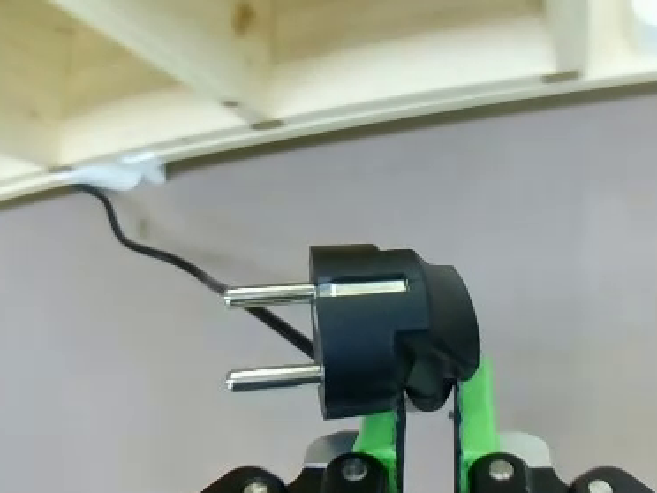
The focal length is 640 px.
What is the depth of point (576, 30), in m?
0.312
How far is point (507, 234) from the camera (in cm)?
42.5
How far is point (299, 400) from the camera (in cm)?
44.4
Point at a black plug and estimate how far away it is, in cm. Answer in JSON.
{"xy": [394, 315], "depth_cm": 11.9}
